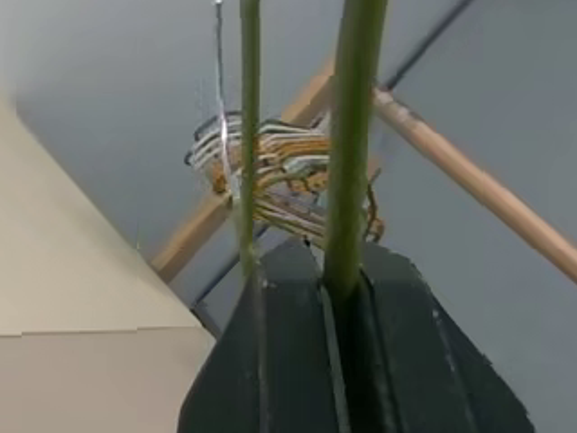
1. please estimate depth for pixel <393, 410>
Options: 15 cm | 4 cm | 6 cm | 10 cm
6 cm
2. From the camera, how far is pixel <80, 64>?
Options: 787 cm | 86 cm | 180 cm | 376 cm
86 cm
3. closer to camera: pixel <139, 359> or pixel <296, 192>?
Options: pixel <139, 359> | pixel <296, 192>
pixel <139, 359>
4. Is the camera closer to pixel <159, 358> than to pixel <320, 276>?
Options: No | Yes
No
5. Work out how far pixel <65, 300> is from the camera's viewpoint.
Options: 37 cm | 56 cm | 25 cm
56 cm
